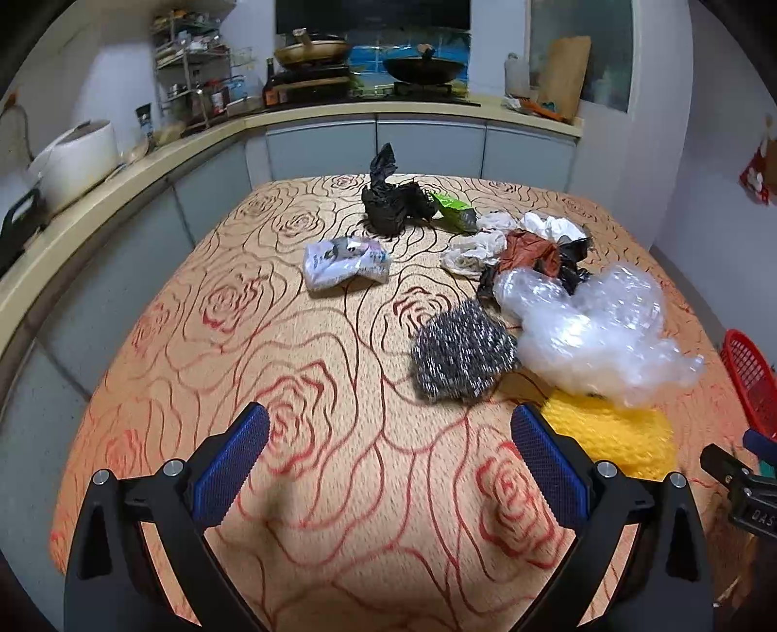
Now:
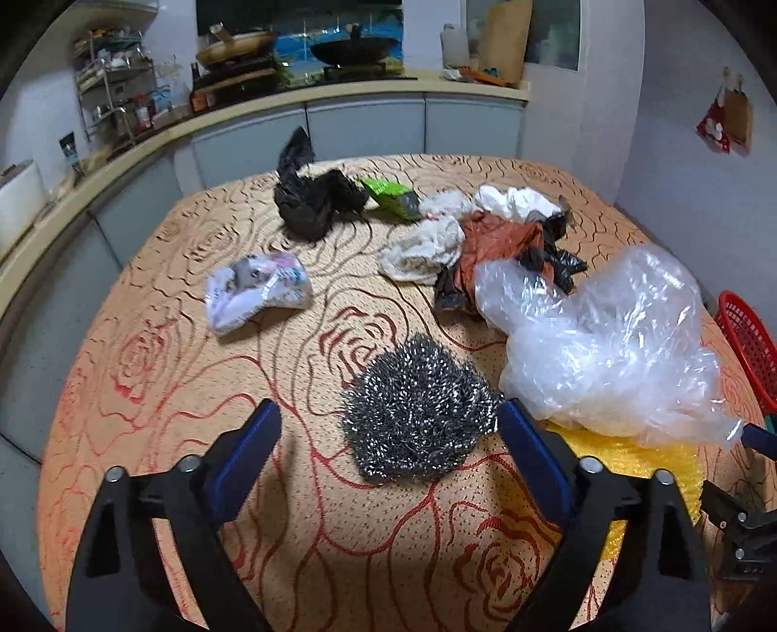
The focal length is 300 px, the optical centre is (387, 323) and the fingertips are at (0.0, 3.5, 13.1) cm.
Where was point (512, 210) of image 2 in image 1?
[548, 234]
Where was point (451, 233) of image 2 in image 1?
[499, 244]
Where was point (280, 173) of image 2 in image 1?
[371, 178]
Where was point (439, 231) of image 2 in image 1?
[490, 241]
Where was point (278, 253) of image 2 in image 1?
[365, 239]
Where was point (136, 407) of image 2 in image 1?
[226, 336]
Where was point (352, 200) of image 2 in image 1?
[423, 209]
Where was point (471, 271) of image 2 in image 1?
[504, 272]
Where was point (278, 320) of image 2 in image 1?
[361, 287]
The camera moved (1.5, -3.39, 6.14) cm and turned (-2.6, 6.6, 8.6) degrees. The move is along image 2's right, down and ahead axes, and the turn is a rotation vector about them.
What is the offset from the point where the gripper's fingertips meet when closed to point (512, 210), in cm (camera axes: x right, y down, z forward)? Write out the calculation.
In image 1: (548, 234)
Lens distortion: too large to triangulate
Depth by eye ~ 24.1 cm
Right of the camera ~ 11.2 cm
Down from the camera ~ -10.2 cm
From the fingertips = (right, down, depth) - fingertips = (11.2, -10.2, 24.1) - (0.0, 3.5, 13.1) = (11.2, -13.7, 11.0) cm
Is that point where the fingertips would close? no
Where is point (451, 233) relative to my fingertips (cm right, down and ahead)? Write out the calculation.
In image 1: (499, 244)
Lens distortion: too large to triangulate
Depth by eye ~ 18.9 cm
Right of the camera ~ 4.2 cm
Down from the camera ~ -5.9 cm
From the fingertips = (right, down, depth) - fingertips = (4.2, -5.9, 18.9) - (0.0, 3.5, 13.1) = (4.2, -9.4, 5.8) cm
Is that point where the fingertips would close? no
